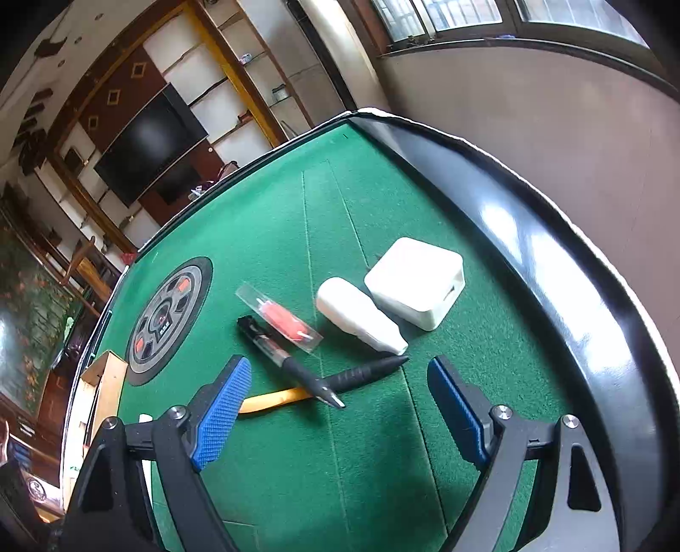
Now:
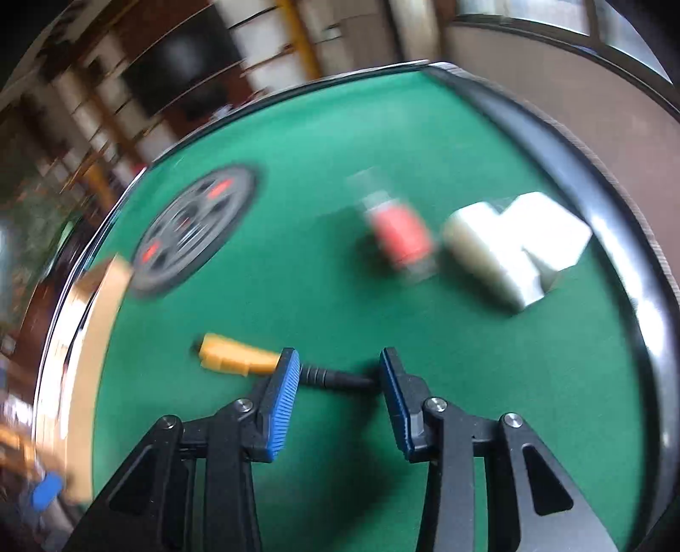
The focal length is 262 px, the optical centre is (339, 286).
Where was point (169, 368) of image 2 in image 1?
hidden
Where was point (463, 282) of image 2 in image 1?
[345, 340]
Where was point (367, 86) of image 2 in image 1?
[300, 154]
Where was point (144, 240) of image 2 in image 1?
[135, 333]
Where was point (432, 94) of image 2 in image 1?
[351, 148]
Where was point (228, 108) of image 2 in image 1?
[202, 186]
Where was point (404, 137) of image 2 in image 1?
[318, 207]
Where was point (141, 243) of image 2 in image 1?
[133, 335]
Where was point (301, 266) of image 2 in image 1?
[235, 346]
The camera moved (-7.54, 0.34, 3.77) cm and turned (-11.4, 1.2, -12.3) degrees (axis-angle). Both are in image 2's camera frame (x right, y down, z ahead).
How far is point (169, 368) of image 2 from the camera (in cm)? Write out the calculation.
Same point in image 1: hidden, so can't triangulate
Depth by eye ≈ 16.6 cm
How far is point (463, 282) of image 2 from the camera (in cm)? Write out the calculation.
Same point in image 1: (345, 340)
Lens distortion: too large to triangulate
Depth by eye ≈ 14.0 cm
